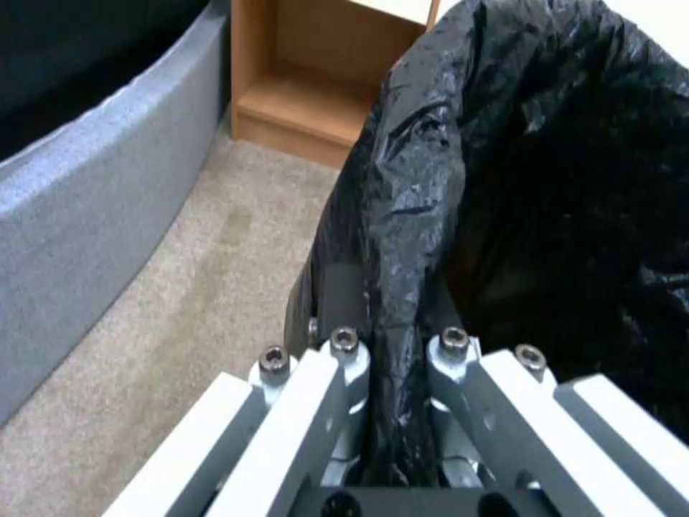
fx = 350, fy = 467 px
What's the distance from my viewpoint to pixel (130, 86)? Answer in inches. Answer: 19.3 inches.
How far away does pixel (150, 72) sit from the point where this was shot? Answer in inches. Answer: 21.1 inches.
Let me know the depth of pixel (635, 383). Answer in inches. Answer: 8.0 inches.
